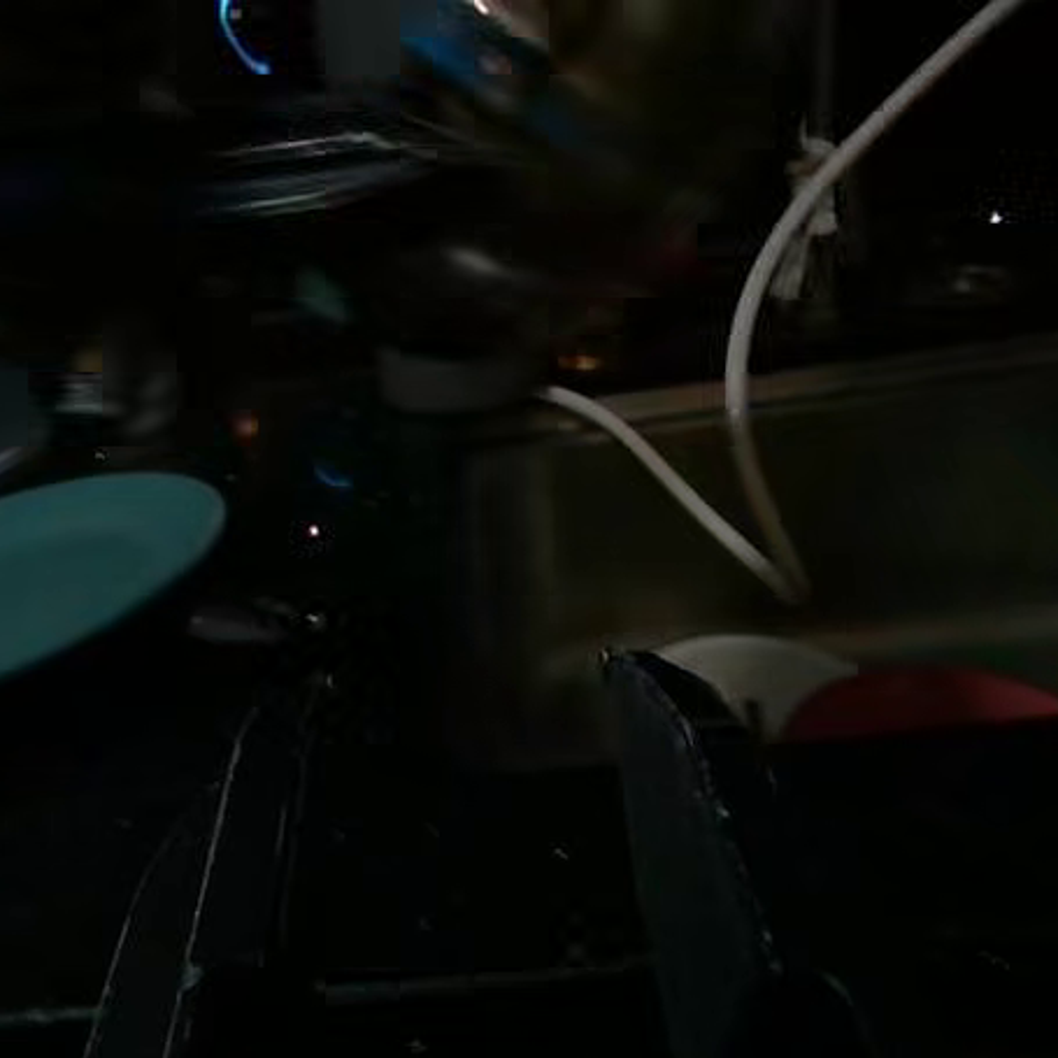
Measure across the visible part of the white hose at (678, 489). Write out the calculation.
Physical size ≈ 17.7 cm
Endpoints: (554, 386), (787, 579)
Size in pixels = √((787 - 554)² + (579 - 386)²) = 303 px
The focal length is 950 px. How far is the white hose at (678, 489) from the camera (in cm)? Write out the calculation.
Distance = focal length · physical size / size in pixels = 950 · 17.7 / 303 = 55.5 cm
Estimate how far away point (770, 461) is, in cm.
54.3
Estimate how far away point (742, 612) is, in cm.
51.8
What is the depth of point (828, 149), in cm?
56.5
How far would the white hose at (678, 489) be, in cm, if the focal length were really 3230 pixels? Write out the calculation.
Distance = focal length · physical size / size in pixels = 3230 · 17.7 / 303 = 188.7 cm
